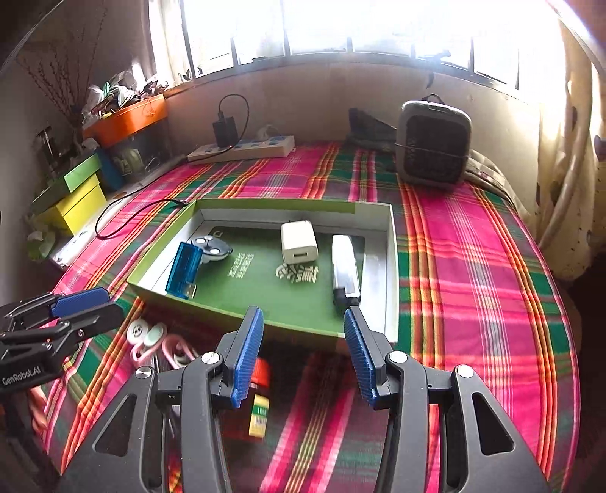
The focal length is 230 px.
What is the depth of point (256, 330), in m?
0.102
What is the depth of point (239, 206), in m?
0.273
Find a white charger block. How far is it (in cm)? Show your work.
Location: (299, 247)
Opposite edges: (281, 244), (315, 239)
Size in the image = √((315 − 281)² + (244 − 239)²) = 34 px
Actual size ≈ 3.2 cm
Distance = focal length × actual size ÷ size in the image = 230 × 3.2 ÷ 34 = 21.6 cm
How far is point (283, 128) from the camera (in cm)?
50.5
